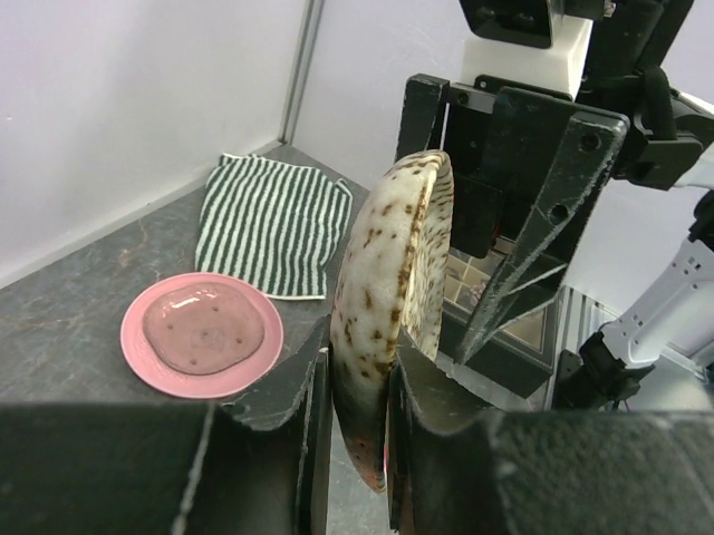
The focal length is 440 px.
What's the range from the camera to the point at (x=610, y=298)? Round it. 93 cm
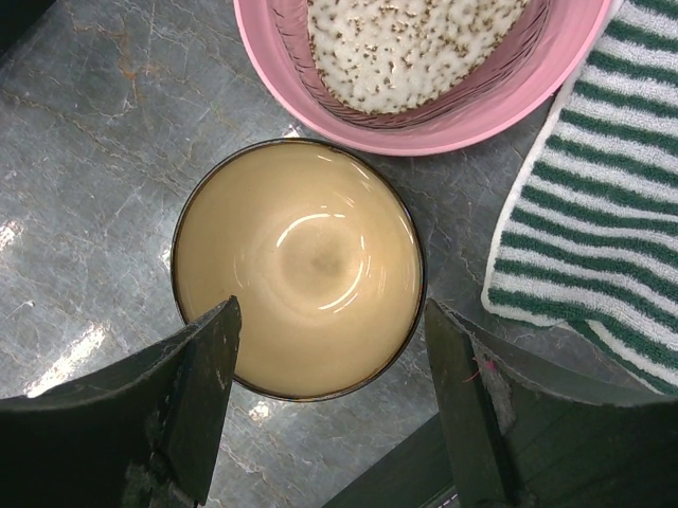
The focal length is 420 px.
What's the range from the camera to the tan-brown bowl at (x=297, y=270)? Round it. 26 cm
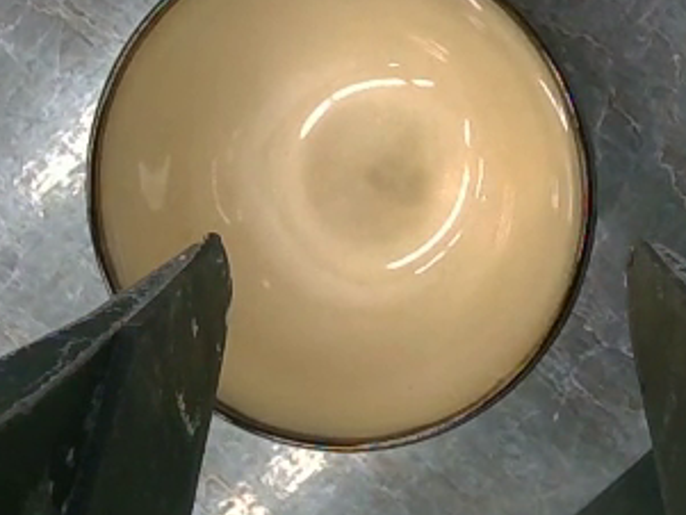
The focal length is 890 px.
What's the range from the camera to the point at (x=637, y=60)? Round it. 26 cm
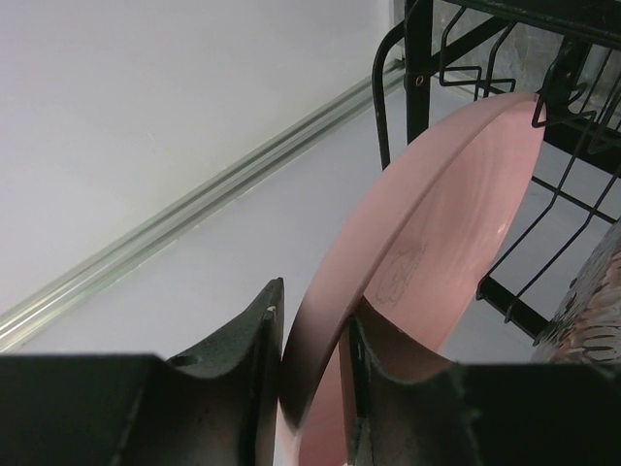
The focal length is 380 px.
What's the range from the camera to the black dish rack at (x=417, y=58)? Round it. 19 cm
